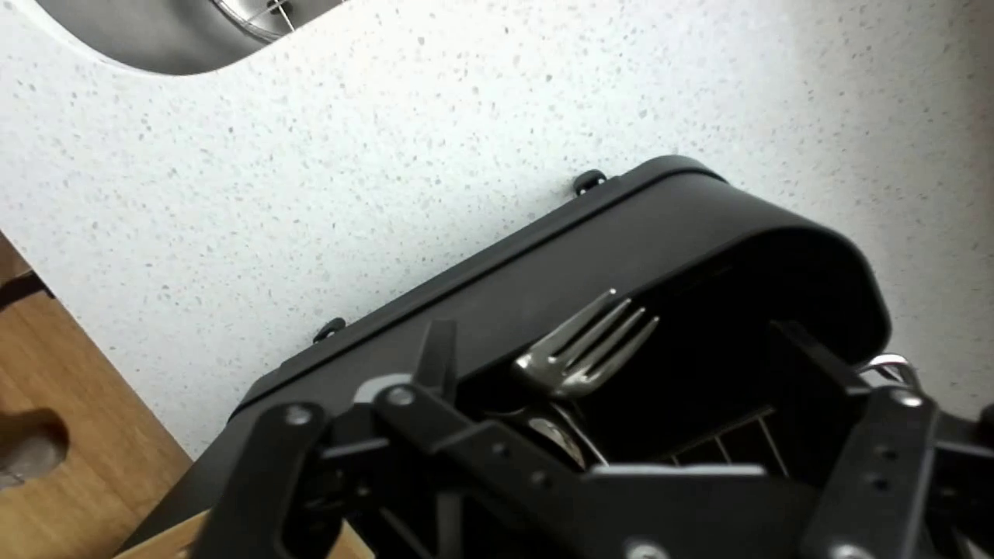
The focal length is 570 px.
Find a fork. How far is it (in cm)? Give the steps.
Location: (571, 362)
Edges: (538, 386), (643, 307)
Apparent span = √((643 - 538)² + (386 - 307)²) = 131 px
Real span ≈ 4.2 cm
Depth = focal length × real span / apparent span = 570 × 4.2 / 131 = 18.3 cm
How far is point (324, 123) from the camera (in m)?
0.342
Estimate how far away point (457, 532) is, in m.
0.099
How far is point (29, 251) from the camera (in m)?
0.366
